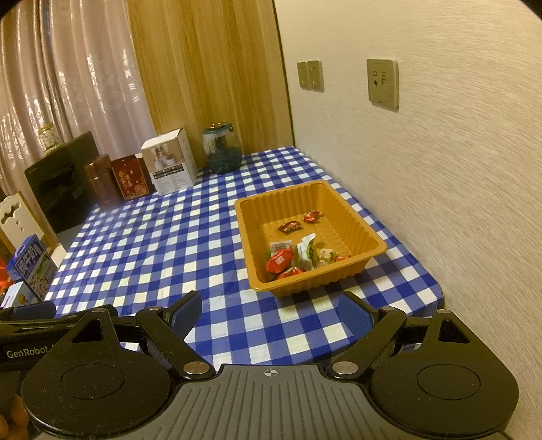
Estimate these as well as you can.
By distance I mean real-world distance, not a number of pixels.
Euclidean distance the point at (147, 48) to the point at (413, 309) - 41.1 inches
measured distance the point at (243, 174) to the point at (256, 274) - 20.8 inches
camera-nearest of the point at (413, 309) and the point at (152, 231) - The point at (413, 309)
